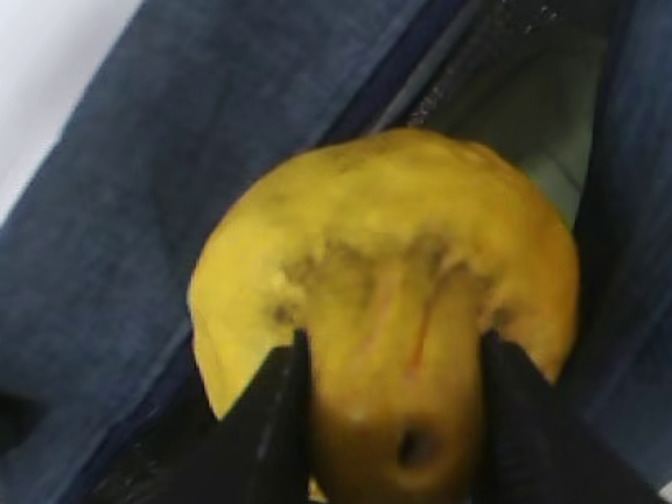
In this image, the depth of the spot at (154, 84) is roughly 190 mm.
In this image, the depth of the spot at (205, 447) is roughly 90 mm.
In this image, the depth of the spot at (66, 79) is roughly 461 mm.
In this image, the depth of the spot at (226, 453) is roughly 88 mm.
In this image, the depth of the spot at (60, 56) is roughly 467 mm.
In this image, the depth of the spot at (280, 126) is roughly 188 mm.
